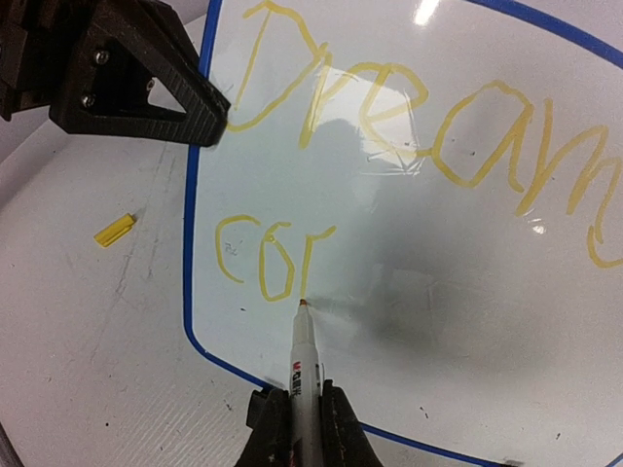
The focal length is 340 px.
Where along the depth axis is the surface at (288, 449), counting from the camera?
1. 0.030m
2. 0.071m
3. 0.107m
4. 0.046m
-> 2
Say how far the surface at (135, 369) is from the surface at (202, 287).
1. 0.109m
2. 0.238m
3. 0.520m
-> 1
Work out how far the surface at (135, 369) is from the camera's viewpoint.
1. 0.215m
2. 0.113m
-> 1
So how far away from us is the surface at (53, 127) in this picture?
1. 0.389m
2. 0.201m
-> 1
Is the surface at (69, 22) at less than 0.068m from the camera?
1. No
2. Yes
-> 1
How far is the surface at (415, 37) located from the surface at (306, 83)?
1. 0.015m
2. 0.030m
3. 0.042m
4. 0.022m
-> 3
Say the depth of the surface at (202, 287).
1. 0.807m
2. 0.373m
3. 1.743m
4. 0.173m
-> 4
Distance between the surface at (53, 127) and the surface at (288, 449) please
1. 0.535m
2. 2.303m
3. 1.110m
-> 1
